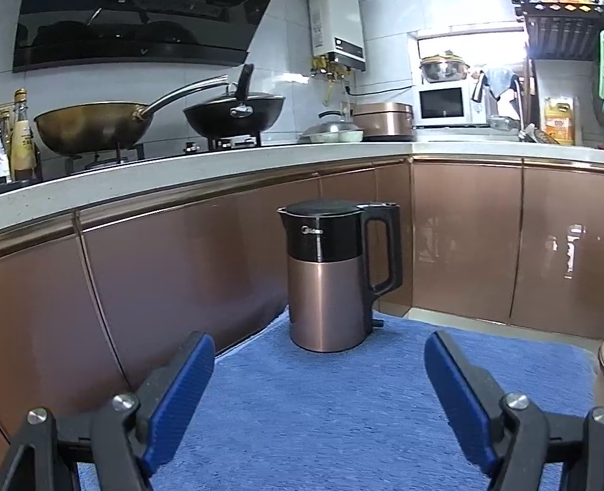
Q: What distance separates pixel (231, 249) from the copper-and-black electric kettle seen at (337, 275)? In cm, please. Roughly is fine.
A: 22 centimetres.
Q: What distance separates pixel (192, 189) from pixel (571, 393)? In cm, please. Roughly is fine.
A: 68 centimetres.
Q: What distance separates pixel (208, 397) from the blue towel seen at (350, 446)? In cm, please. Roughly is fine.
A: 22 centimetres.
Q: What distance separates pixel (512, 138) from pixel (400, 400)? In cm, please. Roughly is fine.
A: 143 centimetres.
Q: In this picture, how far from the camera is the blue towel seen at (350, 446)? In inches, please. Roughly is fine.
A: 13 inches.
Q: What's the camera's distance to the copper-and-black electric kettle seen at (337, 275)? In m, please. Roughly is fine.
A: 0.51 metres.
